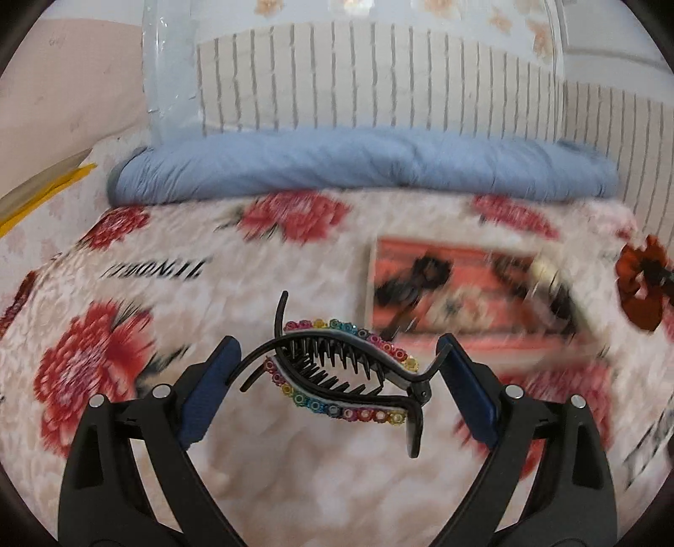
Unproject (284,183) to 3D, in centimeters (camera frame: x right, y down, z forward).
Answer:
(-13.5, -22.2, 64.6)

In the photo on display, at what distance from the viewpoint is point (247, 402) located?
8.33 inches

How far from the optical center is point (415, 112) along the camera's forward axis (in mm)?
924

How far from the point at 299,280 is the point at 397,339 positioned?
6.26 inches

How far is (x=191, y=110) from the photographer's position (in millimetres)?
840

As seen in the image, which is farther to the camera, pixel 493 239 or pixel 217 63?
pixel 217 63

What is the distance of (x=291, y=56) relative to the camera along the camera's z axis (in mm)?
769

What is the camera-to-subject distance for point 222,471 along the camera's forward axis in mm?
151

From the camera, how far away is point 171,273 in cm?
37.7

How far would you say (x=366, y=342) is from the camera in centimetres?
9.7

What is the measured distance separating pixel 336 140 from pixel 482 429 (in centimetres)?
72.5

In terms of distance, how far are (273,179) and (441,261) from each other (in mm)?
474

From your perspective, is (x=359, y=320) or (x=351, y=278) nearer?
(x=359, y=320)

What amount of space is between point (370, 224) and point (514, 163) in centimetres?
58.9

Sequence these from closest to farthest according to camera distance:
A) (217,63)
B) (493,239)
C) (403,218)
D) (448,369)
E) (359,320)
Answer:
1. (448,369)
2. (359,320)
3. (493,239)
4. (403,218)
5. (217,63)

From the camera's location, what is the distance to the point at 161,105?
787 millimetres

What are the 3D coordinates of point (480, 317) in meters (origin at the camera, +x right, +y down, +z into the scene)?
(0.185, 0.064, 0.296)
